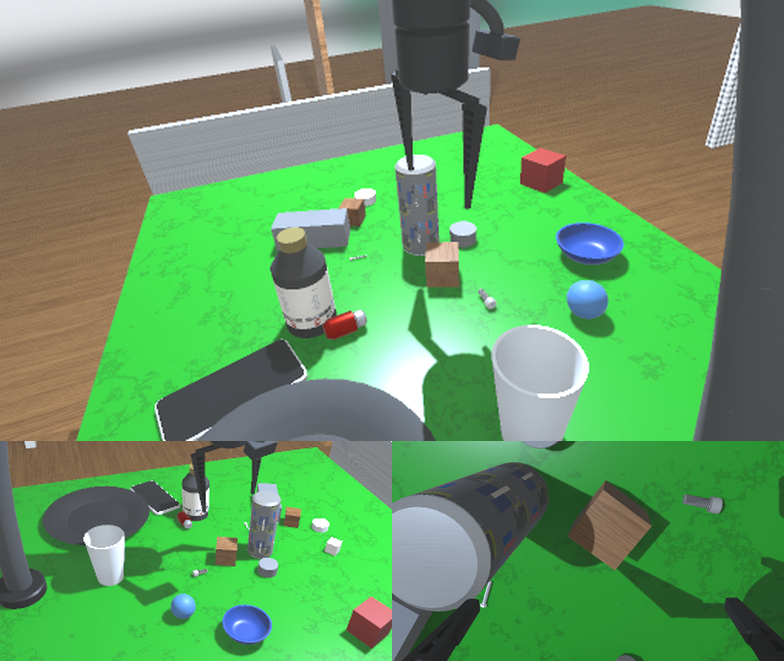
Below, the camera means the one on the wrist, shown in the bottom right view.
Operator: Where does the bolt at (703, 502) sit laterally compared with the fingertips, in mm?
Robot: right: 76 mm
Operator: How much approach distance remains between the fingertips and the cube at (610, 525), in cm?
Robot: 9.2 cm
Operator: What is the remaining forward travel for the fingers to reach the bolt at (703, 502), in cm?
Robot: 12.1 cm
